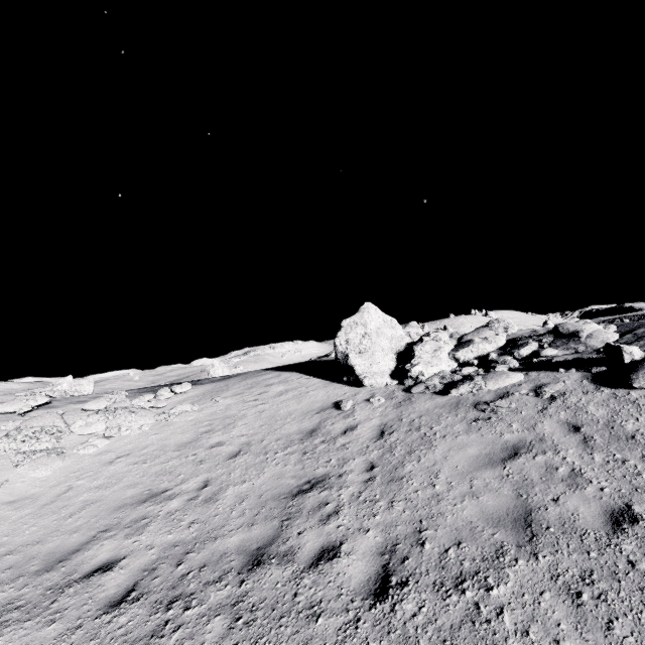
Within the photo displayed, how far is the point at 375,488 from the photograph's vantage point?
6422mm

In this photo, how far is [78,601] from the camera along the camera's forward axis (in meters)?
5.17

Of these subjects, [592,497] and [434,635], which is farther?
[592,497]

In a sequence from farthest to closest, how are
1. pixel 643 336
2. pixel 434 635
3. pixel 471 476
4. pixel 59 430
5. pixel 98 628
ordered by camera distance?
pixel 59 430 → pixel 643 336 → pixel 471 476 → pixel 98 628 → pixel 434 635

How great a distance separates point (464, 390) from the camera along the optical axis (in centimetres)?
929

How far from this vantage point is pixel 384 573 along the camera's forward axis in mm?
4504

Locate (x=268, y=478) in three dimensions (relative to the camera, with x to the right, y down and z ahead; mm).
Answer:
(-1283, 3704, 7672)

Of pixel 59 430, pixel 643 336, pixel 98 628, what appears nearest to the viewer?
pixel 98 628

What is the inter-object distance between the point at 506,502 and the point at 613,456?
6.91 ft

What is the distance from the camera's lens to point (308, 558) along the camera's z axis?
199 inches

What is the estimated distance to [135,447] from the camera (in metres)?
10.7

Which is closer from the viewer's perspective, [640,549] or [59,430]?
[640,549]

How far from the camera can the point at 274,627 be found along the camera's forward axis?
4.09 m

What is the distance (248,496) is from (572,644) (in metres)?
5.76

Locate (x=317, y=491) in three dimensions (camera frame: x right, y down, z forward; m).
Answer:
(-0.09, 3.53, 6.75)

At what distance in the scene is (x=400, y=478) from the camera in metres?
6.50

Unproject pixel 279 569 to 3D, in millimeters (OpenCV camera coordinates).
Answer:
(-660, 3815, 4973)

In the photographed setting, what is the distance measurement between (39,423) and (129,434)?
3.60 meters

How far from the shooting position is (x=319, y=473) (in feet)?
24.2

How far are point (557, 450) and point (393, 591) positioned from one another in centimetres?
400

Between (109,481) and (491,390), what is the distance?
1084 cm

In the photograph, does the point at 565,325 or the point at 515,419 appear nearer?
the point at 515,419

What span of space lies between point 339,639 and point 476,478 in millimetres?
3471
